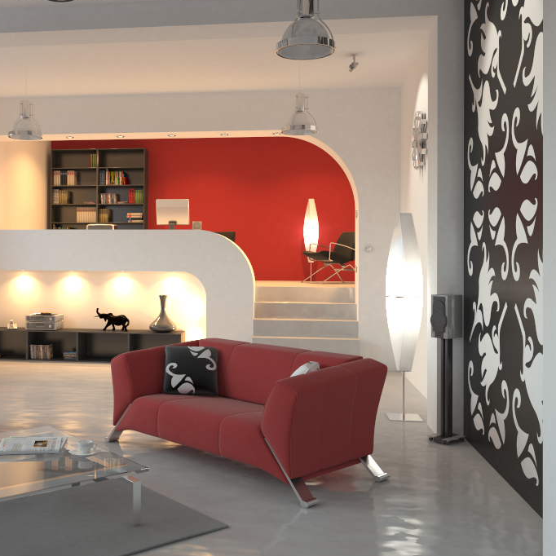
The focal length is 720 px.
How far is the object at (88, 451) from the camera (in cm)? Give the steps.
Edges: (68, 450), (101, 450)
Real size ≈ 18.0 cm
Size in pixels = 101 − 68 = 33 px
Depth = focal length × real size / size in pixels = 720 × 18.0 / 33 = 392.7 cm
